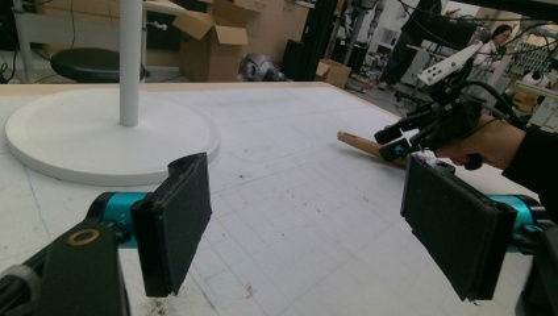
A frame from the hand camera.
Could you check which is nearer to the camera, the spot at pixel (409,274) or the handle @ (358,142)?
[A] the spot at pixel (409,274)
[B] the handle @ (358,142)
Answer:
[A] the spot at pixel (409,274)
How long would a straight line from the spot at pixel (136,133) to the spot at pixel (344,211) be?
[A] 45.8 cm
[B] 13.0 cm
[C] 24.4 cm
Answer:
[C] 24.4 cm
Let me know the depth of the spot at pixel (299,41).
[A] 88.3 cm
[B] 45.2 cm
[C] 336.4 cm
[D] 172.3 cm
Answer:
[C] 336.4 cm
